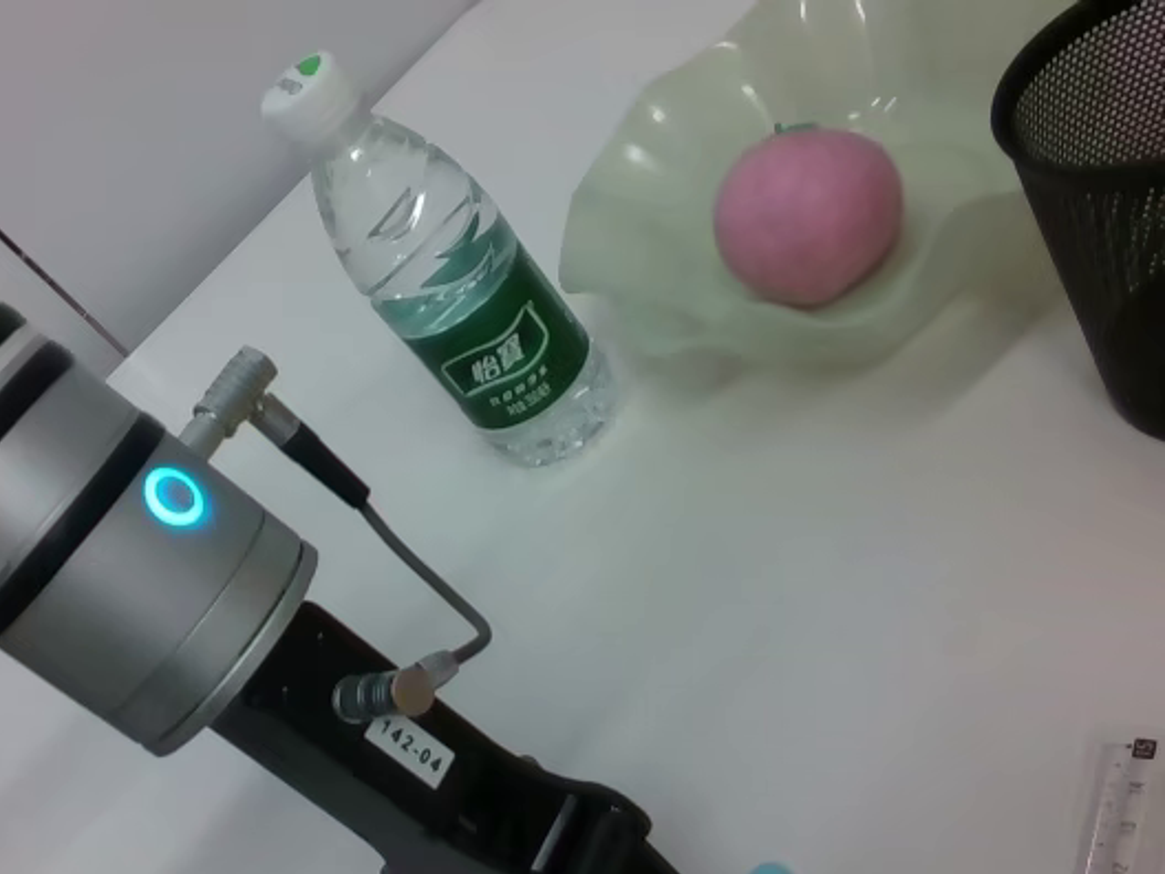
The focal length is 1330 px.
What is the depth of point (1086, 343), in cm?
42.3
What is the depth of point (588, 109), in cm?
73.2
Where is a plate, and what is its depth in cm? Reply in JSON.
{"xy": [636, 246], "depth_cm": 54.0}
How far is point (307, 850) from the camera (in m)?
0.48
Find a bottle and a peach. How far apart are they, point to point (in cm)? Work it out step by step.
Bottle: pixel (449, 290), depth ≈ 48.4 cm
Peach: pixel (810, 215), depth ≈ 46.9 cm
Gap in the image plane ≈ 12.9 cm
Depth gap = 48.4 - 46.9 = 1.5 cm
Straight-line distance = √(gap in the image plane² + depth gap²) = √(12.9² + 1.5²) = 13.0 cm
